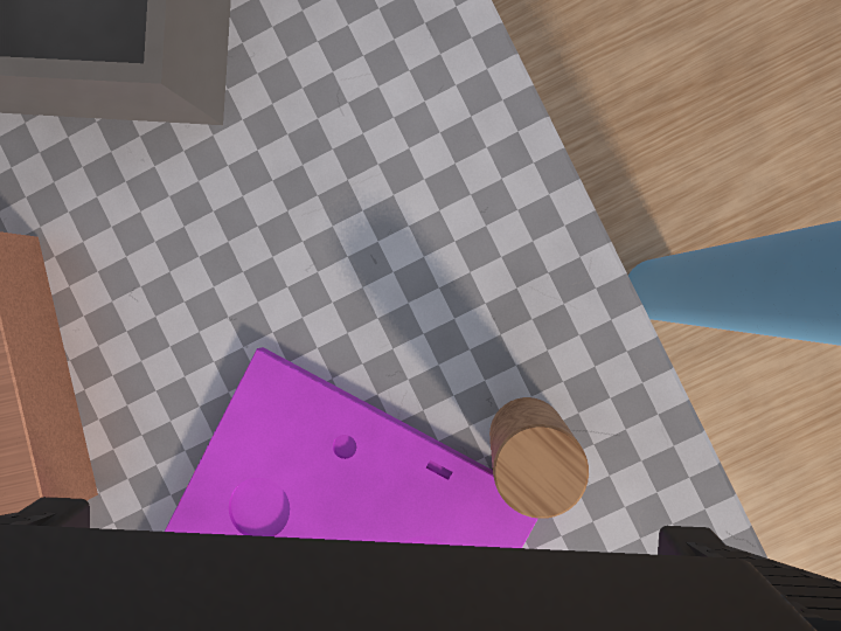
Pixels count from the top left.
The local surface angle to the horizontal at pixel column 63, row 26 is 0°.
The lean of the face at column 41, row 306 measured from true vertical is 0°.
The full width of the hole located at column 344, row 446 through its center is 11 millimetres.
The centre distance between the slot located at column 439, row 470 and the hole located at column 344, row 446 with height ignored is 45 millimetres.
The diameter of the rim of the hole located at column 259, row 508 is 29 millimetres.
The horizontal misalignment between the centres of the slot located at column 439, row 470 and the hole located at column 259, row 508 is 86 millimetres.
